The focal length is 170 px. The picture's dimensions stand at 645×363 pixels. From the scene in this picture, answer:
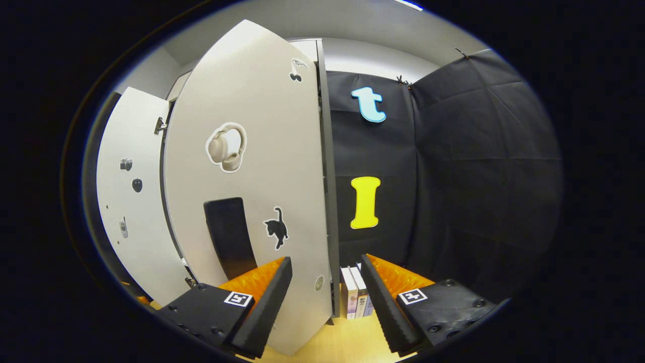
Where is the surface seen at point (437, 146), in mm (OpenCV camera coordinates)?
(596, -230, 659)

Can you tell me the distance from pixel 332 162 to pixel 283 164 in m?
0.12

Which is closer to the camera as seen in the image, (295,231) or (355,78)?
(295,231)

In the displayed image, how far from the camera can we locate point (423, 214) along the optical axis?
0.79 metres

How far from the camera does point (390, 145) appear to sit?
795mm

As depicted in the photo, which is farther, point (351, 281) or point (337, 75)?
point (337, 75)

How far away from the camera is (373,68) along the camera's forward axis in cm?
77.1

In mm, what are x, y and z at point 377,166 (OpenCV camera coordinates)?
(280, -112, 790)

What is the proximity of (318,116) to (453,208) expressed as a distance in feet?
2.46

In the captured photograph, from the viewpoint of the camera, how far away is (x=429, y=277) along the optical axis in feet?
2.10

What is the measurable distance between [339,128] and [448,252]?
3.002 ft

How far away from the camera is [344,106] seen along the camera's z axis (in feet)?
2.43

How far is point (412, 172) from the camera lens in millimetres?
827

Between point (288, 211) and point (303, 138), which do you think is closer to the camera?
point (288, 211)

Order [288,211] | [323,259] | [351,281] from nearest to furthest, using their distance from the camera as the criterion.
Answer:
[288,211] → [323,259] → [351,281]

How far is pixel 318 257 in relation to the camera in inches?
10.59

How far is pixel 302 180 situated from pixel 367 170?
60.8cm

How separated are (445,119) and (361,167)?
54.8cm

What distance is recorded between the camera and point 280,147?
0.624 feet

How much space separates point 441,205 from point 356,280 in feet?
1.95

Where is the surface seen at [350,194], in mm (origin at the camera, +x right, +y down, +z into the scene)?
(135, 47, 773)

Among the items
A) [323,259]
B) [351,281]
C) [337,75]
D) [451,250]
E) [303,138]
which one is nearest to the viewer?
[303,138]

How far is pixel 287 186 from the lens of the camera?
201 mm
